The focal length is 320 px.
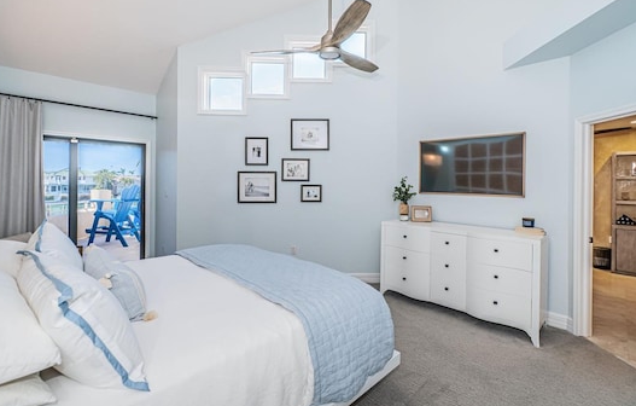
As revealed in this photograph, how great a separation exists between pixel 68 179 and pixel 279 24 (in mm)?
3378

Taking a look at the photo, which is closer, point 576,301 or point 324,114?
point 576,301

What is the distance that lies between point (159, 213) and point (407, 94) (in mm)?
3823

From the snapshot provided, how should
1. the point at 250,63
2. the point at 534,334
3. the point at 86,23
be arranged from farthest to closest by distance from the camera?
the point at 250,63
the point at 86,23
the point at 534,334

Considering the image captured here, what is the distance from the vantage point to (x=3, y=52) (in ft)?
11.6

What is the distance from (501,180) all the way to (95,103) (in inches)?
201

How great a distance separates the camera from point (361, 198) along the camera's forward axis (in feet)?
13.9

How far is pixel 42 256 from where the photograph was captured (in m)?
1.37

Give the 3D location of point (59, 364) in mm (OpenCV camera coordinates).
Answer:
(-813, 508, 1061)

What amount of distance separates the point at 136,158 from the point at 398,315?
4259 millimetres

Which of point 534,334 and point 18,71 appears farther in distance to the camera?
point 18,71

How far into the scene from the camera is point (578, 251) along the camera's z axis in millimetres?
2704

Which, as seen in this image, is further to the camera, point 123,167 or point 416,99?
point 123,167

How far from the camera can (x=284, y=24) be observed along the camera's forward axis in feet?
13.6

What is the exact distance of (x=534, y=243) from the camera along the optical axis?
258cm

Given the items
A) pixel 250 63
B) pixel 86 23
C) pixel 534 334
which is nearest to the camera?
pixel 534 334

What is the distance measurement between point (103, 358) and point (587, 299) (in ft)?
11.3

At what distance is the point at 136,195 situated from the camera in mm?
4858

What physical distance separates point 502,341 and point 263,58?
410 centimetres

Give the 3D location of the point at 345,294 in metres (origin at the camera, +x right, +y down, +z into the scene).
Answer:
(0.16, 0.51, 1.79)

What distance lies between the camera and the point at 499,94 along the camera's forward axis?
3.21 meters

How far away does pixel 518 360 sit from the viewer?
2.33m

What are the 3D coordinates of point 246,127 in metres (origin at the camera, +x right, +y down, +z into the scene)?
(-0.91, -0.99, 4.20)
